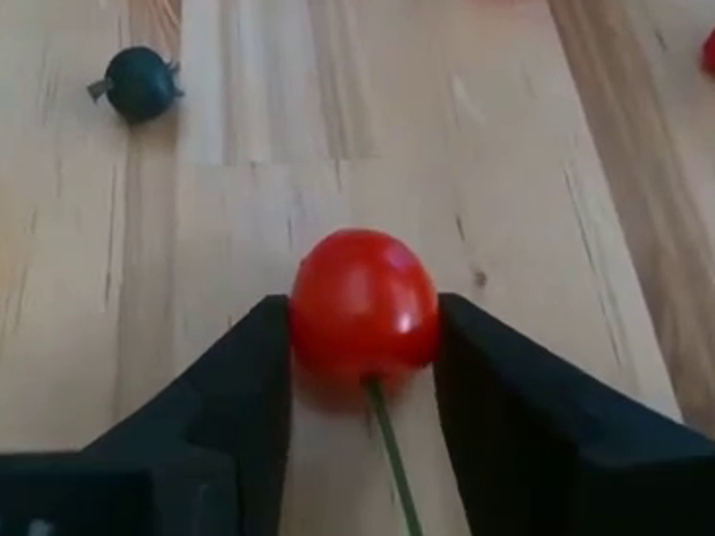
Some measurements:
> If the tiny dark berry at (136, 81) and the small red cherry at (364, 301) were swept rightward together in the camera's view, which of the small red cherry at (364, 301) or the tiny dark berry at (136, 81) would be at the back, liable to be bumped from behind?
The tiny dark berry
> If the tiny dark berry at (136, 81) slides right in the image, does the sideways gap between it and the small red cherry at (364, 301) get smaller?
Yes
